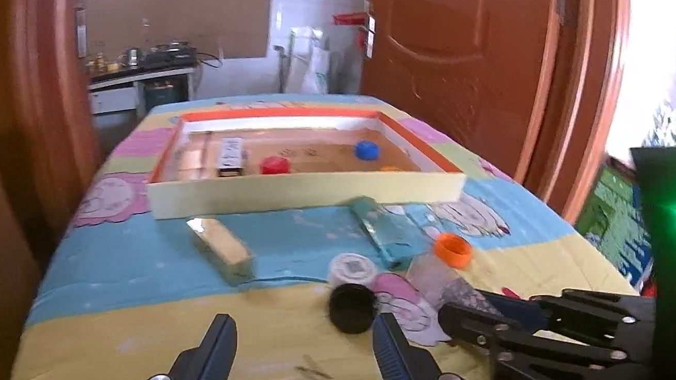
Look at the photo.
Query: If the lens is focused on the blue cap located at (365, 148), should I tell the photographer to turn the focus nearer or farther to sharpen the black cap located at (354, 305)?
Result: Nearer
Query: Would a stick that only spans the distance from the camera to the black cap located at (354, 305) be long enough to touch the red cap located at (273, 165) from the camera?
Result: No
